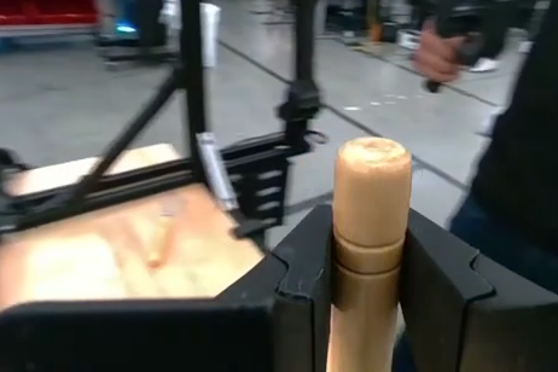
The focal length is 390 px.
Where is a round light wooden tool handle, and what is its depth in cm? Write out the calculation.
Pixel: (371, 192)
Endpoints: (336, 253), (400, 257)
Span in pixels = sqrt((400 - 336)**2 + (257 - 253)**2) = 64 px
True span ~ 1.4 cm
Depth = focal length * true span / span in pixels = 390 * 1.4 / 64 = 8.5 cm
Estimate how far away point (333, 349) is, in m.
0.10
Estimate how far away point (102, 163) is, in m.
0.66
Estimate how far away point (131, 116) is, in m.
2.88
